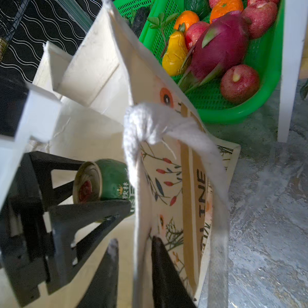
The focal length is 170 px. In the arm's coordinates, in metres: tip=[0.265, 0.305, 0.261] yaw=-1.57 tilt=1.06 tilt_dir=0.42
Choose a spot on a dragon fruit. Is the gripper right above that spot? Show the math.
Dragon fruit: at (217, 50)
Going straight down, the gripper lands at: (222, 241)
Gap right in the image: about 0.067 m (measured in the arm's xy plane; from this camera angle, the point appears left of the landing spot)
Gap up in the image: about 0.281 m
Image right, in the arm's axes = (cos(yaw), sin(yaw)) = (cos(-1.57), sin(-1.57)) = (0.001, -1.000)
Image up, in the arm's axes = (-sin(yaw), cos(yaw)) = (1.000, 0.001)
Move = gap right * image right + gap up * image up = 0.067 * (0.001, -1.000) + 0.281 * (1.000, 0.001) = (0.281, -0.067) m
New position = tip + move = (0.265, 0.305) + (0.281, -0.067) = (0.546, 0.238) m
Length of the move = sqrt(0.281^2 + (-0.067)^2) = 0.289 m
Lined up (within 0.02 m)? 0.289 >= 0.02, so no
